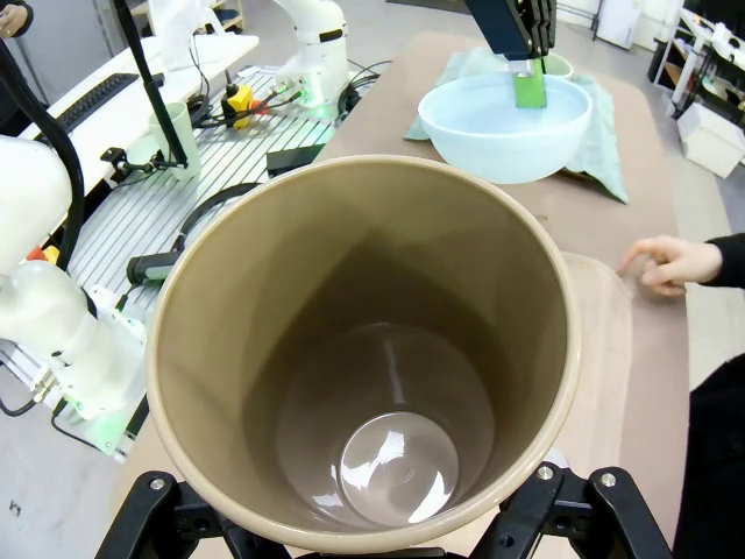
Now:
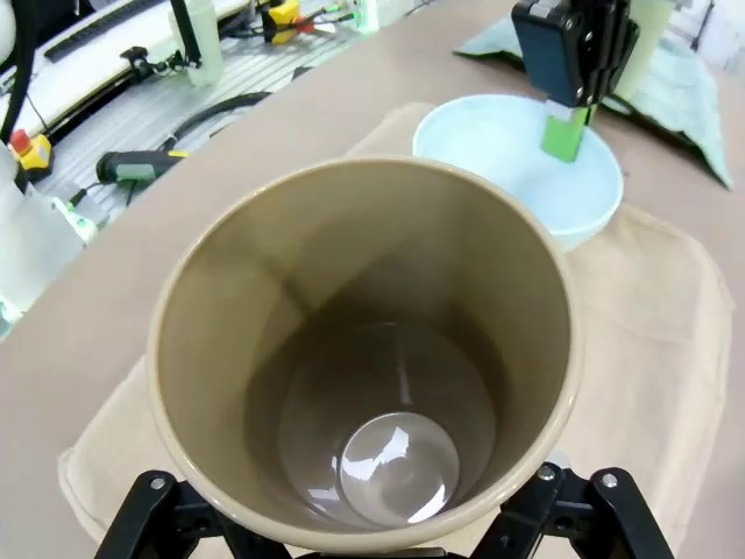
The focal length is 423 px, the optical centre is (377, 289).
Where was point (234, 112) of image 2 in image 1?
[227, 203]
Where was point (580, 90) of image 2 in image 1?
moved
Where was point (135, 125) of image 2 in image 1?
[137, 225]
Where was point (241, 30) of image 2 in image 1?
[204, 120]
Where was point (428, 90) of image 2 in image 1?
hidden
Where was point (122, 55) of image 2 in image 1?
[103, 158]
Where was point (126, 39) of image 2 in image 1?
[96, 138]
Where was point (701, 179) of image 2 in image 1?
[602, 204]
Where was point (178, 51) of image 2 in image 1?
[160, 152]
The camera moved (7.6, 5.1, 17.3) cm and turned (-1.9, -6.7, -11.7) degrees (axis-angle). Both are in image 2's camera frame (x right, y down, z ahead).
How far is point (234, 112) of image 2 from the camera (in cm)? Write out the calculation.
Match in image 1: (227, 203)
Lens distortion: too large to triangulate
Estimated depth: about 63.4 cm
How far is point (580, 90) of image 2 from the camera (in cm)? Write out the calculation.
Match in image 1: it moved, so can't triangulate
Estimated depth: about 18.2 cm
